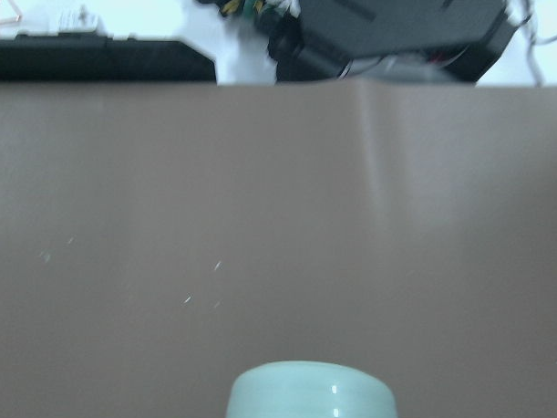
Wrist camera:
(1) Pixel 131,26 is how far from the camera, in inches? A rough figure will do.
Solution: roughly 24 in
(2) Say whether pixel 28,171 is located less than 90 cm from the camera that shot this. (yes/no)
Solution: yes
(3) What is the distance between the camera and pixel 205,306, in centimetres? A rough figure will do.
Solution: roughly 40 cm
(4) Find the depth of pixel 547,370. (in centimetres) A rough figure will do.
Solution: roughly 40 cm
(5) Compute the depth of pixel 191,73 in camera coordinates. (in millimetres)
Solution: roughly 473 mm
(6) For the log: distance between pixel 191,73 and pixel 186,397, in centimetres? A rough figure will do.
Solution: roughly 33 cm
